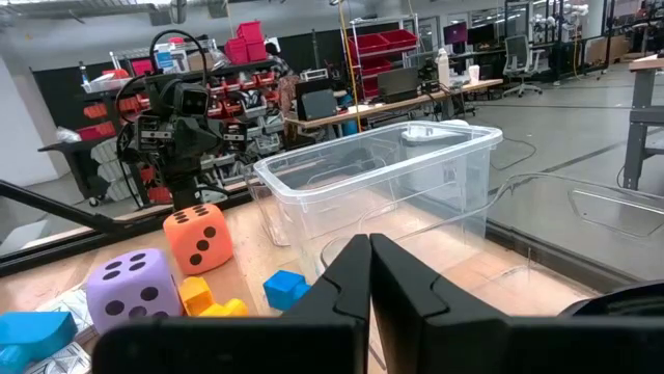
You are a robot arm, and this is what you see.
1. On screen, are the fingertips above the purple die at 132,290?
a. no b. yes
b
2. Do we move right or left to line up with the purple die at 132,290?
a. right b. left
b
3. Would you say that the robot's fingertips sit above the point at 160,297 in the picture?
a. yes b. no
a
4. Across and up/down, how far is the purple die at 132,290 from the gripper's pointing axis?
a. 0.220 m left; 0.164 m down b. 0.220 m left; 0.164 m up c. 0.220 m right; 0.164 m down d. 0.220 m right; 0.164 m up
a
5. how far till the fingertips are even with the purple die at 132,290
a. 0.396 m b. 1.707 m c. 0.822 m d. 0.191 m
d
